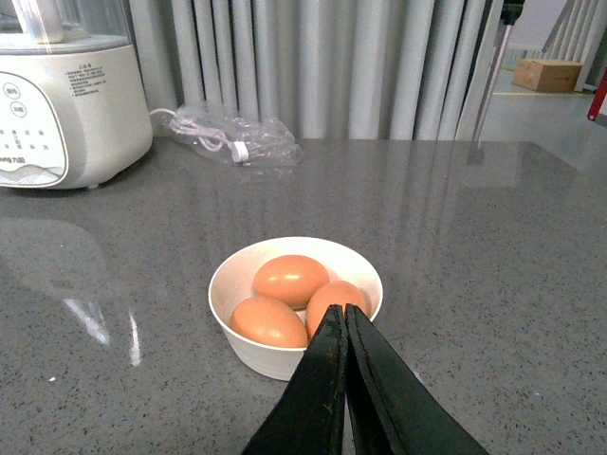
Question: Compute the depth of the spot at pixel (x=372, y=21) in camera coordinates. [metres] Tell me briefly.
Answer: Close to 0.603 m.

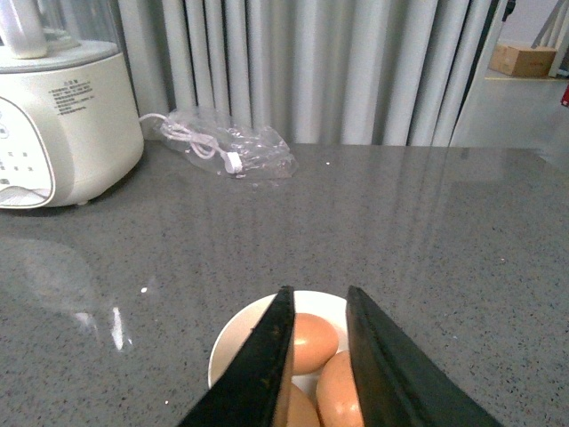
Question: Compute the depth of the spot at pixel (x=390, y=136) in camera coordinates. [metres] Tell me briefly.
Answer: Close to 0.659 m.

